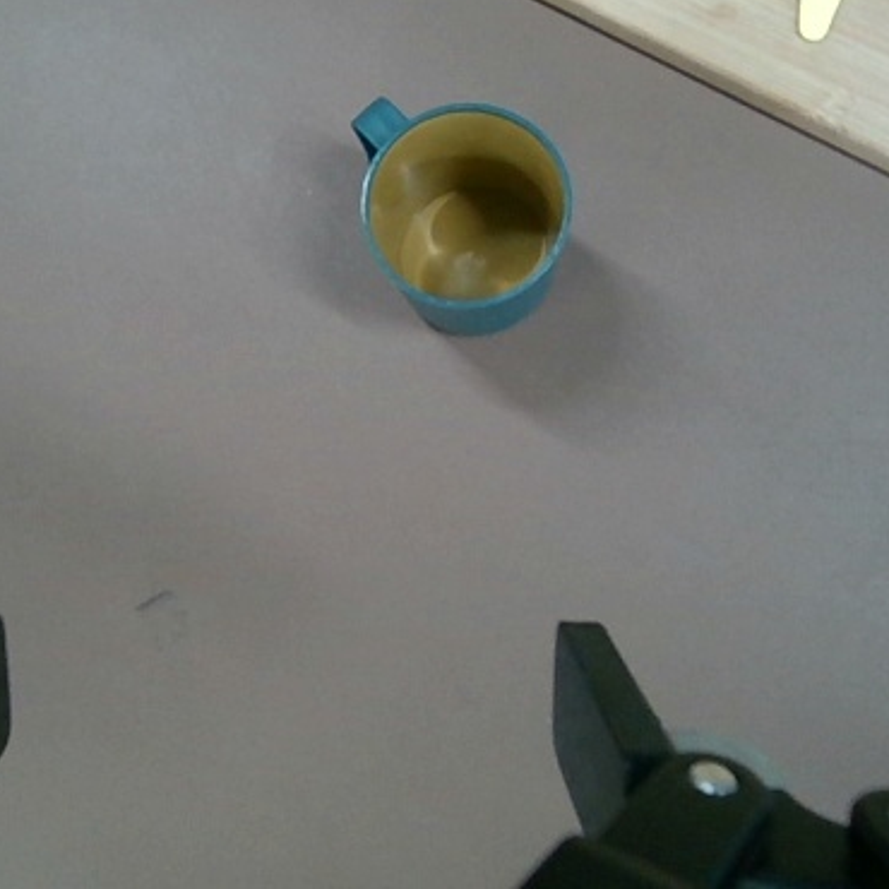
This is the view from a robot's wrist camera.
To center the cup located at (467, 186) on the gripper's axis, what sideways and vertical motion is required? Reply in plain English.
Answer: Move 7.2 centimeters to the right and 10.3 centimeters up to align with the cup located at (467, 186).
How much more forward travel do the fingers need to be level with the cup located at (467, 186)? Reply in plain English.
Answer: 30.1 centimeters or so.
